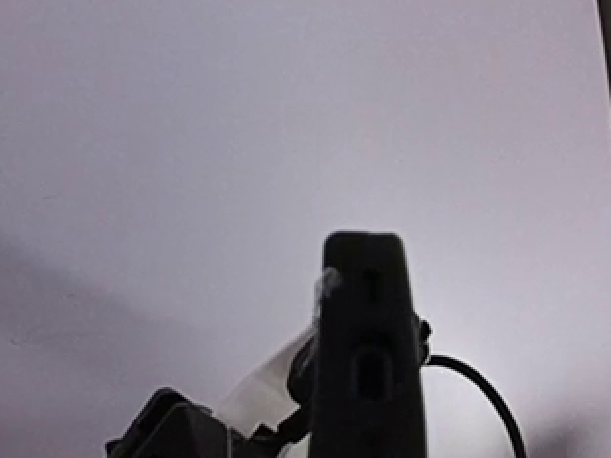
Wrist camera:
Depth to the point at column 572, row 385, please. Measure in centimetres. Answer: The camera is 90.8 centimetres from the point at column 572, row 385.
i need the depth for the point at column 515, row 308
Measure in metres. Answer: The depth is 0.857 metres.
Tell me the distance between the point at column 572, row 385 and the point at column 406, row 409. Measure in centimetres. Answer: They're about 93.4 centimetres apart.
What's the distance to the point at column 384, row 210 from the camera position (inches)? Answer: Its depth is about 30.9 inches.
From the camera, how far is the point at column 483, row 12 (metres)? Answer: That's 0.781 metres.
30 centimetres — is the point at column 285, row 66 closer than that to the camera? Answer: No
